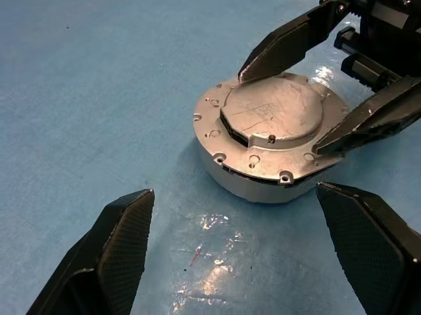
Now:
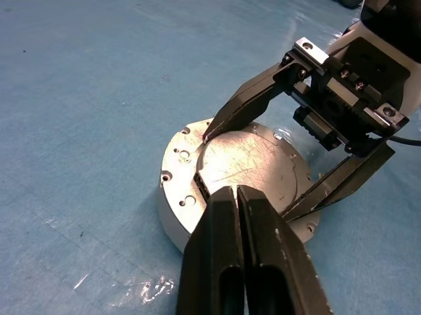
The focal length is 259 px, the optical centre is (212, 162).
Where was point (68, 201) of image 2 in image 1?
[132, 156]
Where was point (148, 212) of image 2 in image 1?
[198, 160]
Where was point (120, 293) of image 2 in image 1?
[184, 223]
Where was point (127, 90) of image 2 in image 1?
[163, 51]
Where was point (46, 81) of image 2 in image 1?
[91, 54]
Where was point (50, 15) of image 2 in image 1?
out of view
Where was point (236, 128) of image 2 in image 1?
[269, 76]
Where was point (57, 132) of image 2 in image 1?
[111, 99]
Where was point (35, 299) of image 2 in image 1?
hidden
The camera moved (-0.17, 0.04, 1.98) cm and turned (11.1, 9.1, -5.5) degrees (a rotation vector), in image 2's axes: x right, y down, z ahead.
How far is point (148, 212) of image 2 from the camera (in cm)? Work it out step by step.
Same point in image 1: (198, 160)
Lens distortion: small
With the camera's turn undone = (198, 160) rotated by (-11.1, -9.1, 5.5) degrees = (153, 208)
Shift in x = 153 - 148 = 5 px, too small to triangulate
Estimated depth ~ 15.8 cm
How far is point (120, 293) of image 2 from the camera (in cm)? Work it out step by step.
Same point in image 1: (184, 223)
Lens distortion: small
With the camera's turn undone = (184, 223) rotated by (-11.1, -9.1, 5.5) degrees = (129, 277)
Shift in y = 277 - 293 = -16 px
Pixels from centre = 277 - 162 = 115 px
Depth = (focal length * move down - pixels from centre * move ahead) / shift = (259 * 0.04 - 115 * 1.98) / (-16) = (10.36 - 227.7) / (-16) = -217.34 / (-16) = 13.6 cm
